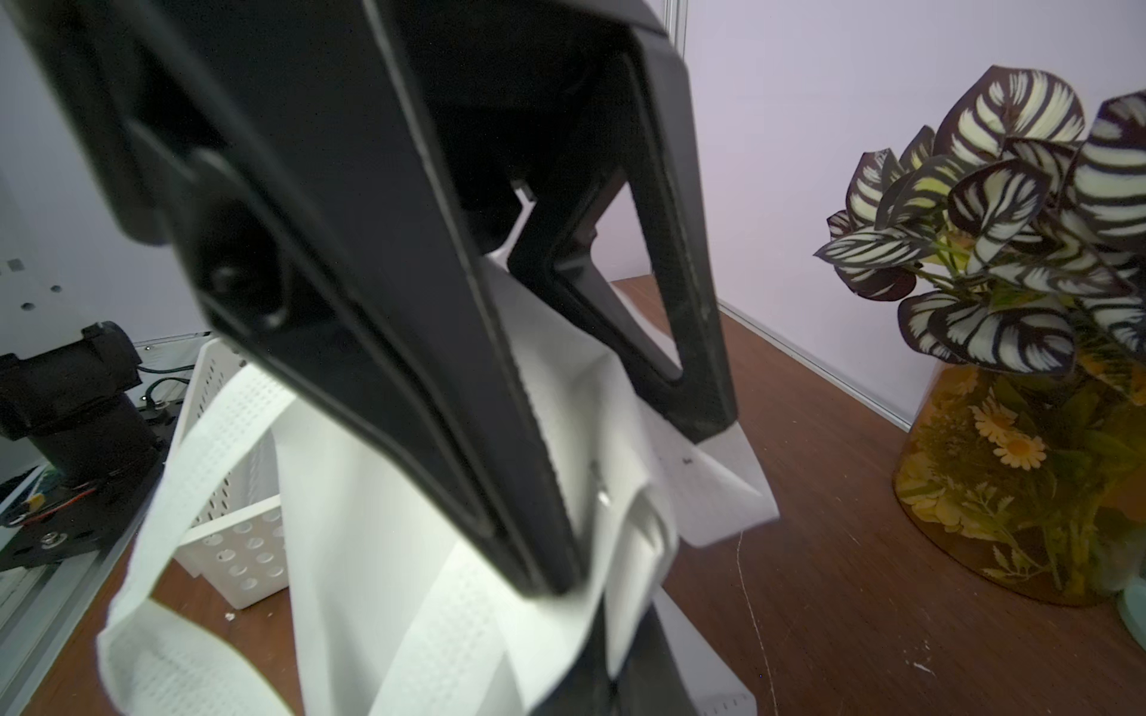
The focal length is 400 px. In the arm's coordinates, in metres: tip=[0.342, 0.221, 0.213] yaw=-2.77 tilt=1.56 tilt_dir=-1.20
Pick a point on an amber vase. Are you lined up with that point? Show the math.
Amber vase: at (1020, 473)
Going straight down, the gripper lands: below the image
Offset right in the image ≈ 0.275 m
Offset up in the image ≈ 0.141 m
Image right, in the arm's axes = (cos(yaw), sin(yaw)) = (cos(-2.77), sin(-2.77)) = (-0.932, -0.363)
Image up, in the arm's axes = (-sin(yaw), cos(yaw)) = (0.363, -0.932)
Move = offset right × image right + offset up × image up = 0.275 × (-0.932, -0.363) + 0.141 × (0.363, -0.932) = (-0.205, -0.231) m
Goal = tip + move = (0.342, 0.221) + (-0.205, -0.231) = (0.137, -0.010) m
Length of the move = √((-0.205)² + (-0.231)²) = 0.309 m
Lined up (within 0.02 m)? 0.309 ≥ 0.02, so no
